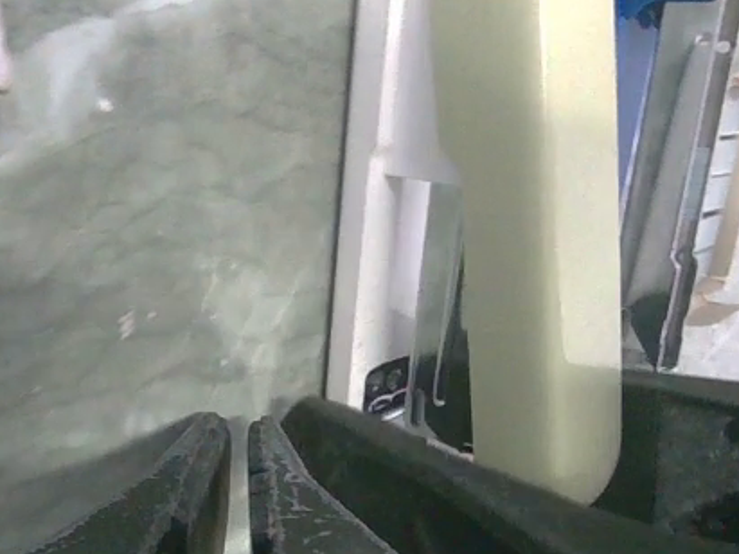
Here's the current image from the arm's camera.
What is the distance between the surface at (506, 346) and the surface at (155, 74), measured point to point (centimeters)? No need to be exact. Return JSON. Answer: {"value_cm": 8}
distance camera the surface at (155, 74)
Give it in centimeters. No need to be exact. Return JSON. Answer: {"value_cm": 12}
In terms of distance to the camera, which is greater: the surface at (47, 89) or the surface at (547, 308)? Return JSON. Answer: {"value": "surface at (547, 308)"}
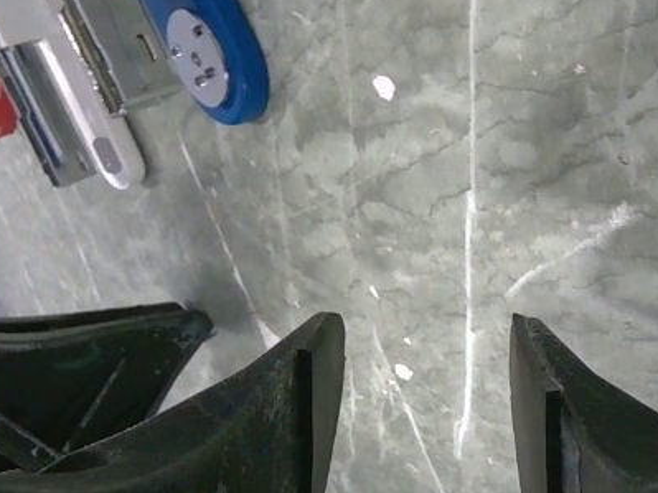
What is the distance between the surface at (228, 33) and the surface at (561, 86), measured point to point (centimeters)? No need to be exact. Return JSON. Answer: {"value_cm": 10}
distance camera the surface at (169, 317)
Give it in centimeters. No need to be exact. Return JSON. Answer: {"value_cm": 32}
In terms of distance to the camera, which is greater: the surface at (228, 33) or the surface at (327, 333)? Return JSON. Answer: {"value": "surface at (228, 33)"}
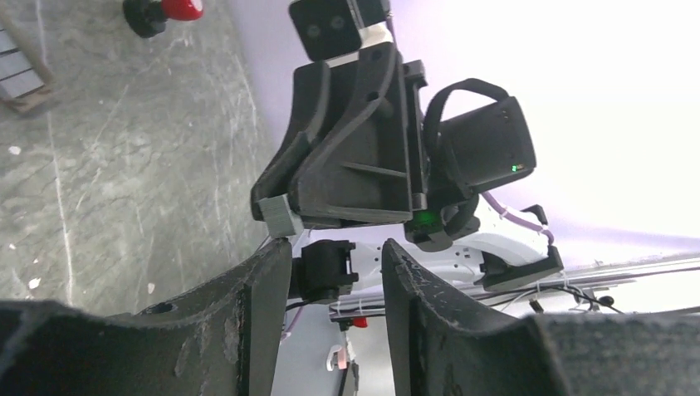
What is the distance between the surface at (553, 88) and the surface at (315, 286), measured point to point (centimeters)? No need to be exact. Return JSON. Answer: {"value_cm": 57}
distance camera the surface at (165, 206)
Give it in centimeters. No need to be exact. Return JSON. Answer: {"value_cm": 39}
In terms of distance to the camera, which is greater: the surface at (315, 286) or the surface at (553, 88)? Return JSON. Answer: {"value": "surface at (553, 88)"}
